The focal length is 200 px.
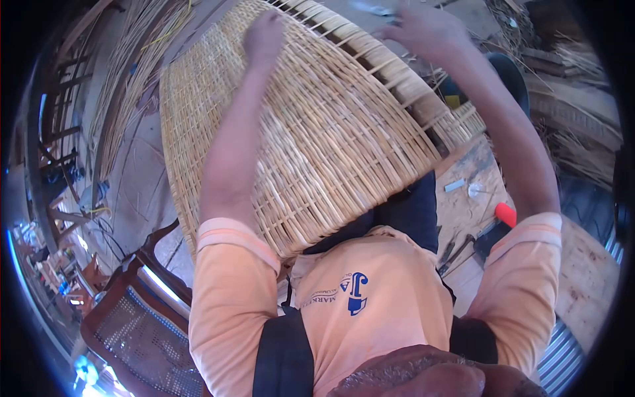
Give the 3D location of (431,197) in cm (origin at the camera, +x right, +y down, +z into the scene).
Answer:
(26.4, 0.4, 42.4)

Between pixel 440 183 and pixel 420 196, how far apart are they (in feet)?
0.522

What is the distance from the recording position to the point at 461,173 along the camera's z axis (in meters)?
0.488

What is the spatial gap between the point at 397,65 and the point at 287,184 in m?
0.295

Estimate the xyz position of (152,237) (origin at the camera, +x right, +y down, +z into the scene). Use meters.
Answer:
(-0.701, 0.177, 0.628)

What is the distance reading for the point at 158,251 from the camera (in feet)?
3.601

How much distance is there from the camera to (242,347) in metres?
0.141

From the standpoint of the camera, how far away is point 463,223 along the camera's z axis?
21.58 inches

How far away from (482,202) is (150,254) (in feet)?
4.067

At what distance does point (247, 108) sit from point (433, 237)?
0.474 meters

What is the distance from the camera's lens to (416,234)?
1.369ft

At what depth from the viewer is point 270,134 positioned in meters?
0.353

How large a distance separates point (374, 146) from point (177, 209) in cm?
41.8

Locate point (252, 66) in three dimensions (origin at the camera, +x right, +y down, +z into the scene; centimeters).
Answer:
(-10.4, -20.3, 26.1)

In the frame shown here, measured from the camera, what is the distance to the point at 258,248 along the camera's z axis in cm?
25.0

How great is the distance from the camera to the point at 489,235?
0.563 m

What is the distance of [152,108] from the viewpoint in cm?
68.7
